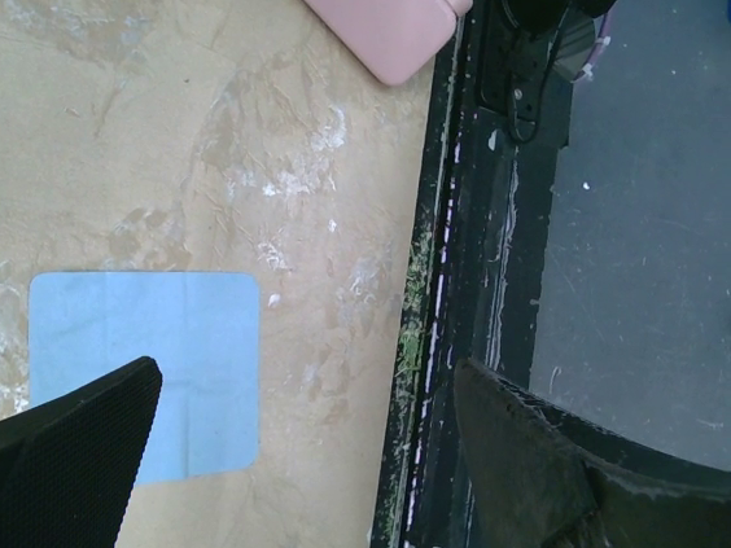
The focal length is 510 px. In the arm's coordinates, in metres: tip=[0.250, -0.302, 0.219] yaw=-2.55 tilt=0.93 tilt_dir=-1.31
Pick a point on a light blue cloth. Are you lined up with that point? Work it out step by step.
Light blue cloth: at (92, 320)
Spot straight below the gripper: (195, 332)
Gap right in the image ~ -0.062 m
Gap up in the image ~ 0.009 m
Image right, in the arm's axes = (cos(yaw), sin(yaw)) = (cos(-2.55), sin(-2.55)) = (-0.830, -0.558)
Image up, in the arm's axes = (-sin(yaw), cos(yaw)) = (0.558, -0.830)
Move = gap right * image right + gap up * image up = -0.062 * (-0.830, -0.558) + 0.009 * (0.558, -0.830) = (0.056, 0.027) m
Goal = tip + move = (0.250, -0.302) + (0.056, 0.027) = (0.306, -0.275) m
Distance to move = sqrt(0.056**2 + 0.027**2) = 0.062 m
Lined up (within 0.02 m)? 0.062 >= 0.02, so no
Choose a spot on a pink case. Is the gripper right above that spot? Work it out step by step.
Pink case: at (395, 17)
Spot straight below the gripper: (195, 332)
Gap right in the image ~ 0.129 m
Gap up in the image ~ 0.221 m
Image right, in the arm's axes = (cos(yaw), sin(yaw)) = (cos(-2.55), sin(-2.55)) = (-0.830, -0.558)
Image up, in the arm's axes = (-sin(yaw), cos(yaw)) = (0.558, -0.830)
Move = gap right * image right + gap up * image up = 0.129 * (-0.830, -0.558) + 0.221 * (0.558, -0.830) = (0.016, -0.255) m
Goal = tip + move = (0.250, -0.302) + (0.016, -0.255) = (0.266, -0.557) m
Distance to move = sqrt(0.016**2 + (-0.255)**2) = 0.256 m
Lined up (within 0.02 m)? 0.256 >= 0.02, so no
